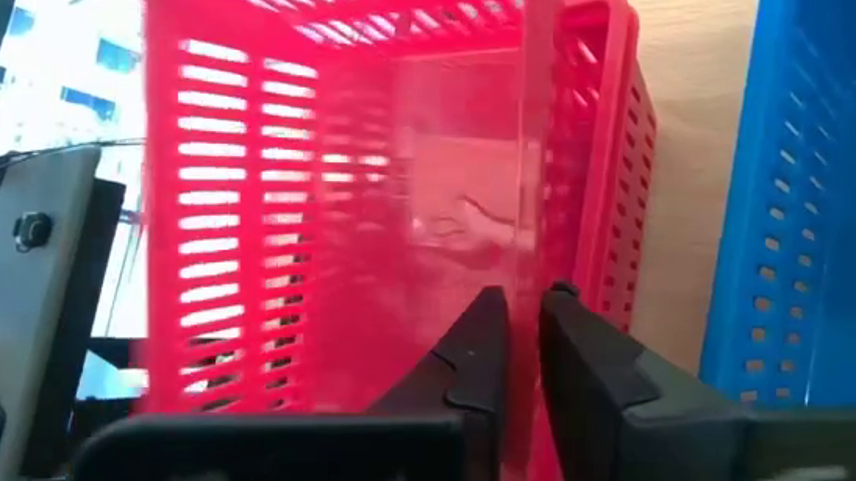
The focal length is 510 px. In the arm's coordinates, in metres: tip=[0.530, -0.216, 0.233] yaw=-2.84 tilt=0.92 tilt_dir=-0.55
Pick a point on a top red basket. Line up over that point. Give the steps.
Top red basket: pixel (349, 172)
Spot straight below the gripper: (660, 328)
Error right in the image ~ -0.099 m
Error up in the image ~ 0.063 m
Image right, in the arm's axes = (cos(yaw), sin(yaw)) = (cos(-2.84), sin(-2.84)) = (-0.955, -0.297)
Image up, in the arm's axes = (-sin(yaw), cos(yaw)) = (0.297, -0.955)
Move = error right * image right + error up * image up = -0.099 * (-0.955, -0.297) + 0.063 * (0.297, -0.955) = (0.113, -0.031) m
Target = tip + move = (0.530, -0.216) + (0.113, -0.031) = (0.643, -0.247) m
Length of the move = sqrt(0.113**2 + (-0.031)**2) = 0.117 m
Lined up already (within 0.02 m)? 0.117 >= 0.02, so no
